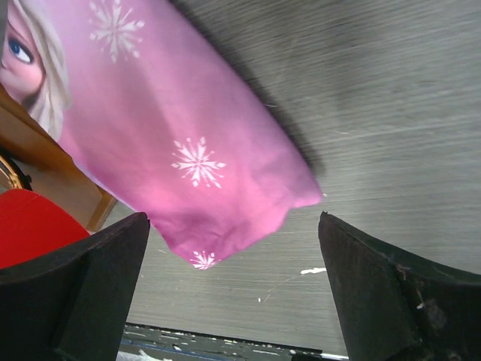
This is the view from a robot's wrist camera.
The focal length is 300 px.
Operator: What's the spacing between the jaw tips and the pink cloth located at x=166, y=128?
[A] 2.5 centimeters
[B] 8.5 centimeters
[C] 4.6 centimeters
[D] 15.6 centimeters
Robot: [B] 8.5 centimeters
